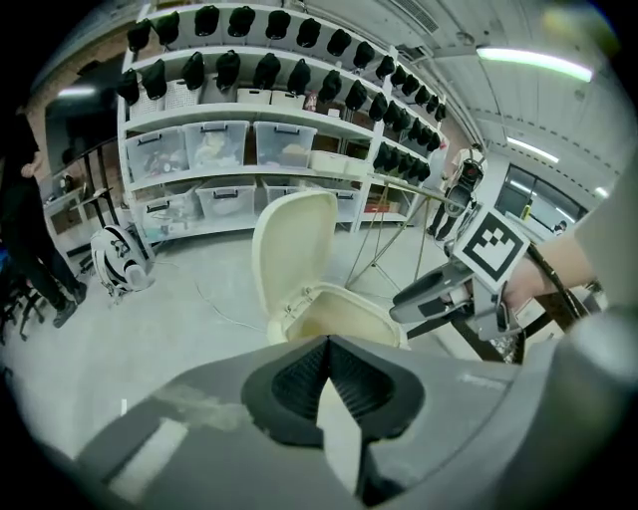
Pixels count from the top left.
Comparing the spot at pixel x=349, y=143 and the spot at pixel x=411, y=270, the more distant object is the spot at pixel x=349, y=143.
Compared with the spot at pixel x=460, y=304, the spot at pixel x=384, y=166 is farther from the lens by 1.19m.
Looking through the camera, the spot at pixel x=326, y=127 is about 1.03m away.
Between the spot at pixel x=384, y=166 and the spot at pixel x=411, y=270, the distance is 1.06m.
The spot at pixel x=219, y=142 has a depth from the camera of 0.71m.
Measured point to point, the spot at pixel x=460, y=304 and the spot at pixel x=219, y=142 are 1.30m apart.
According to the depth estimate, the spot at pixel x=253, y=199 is 1.02m from the camera.
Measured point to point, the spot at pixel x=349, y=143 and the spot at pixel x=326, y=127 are 0.66m apart.
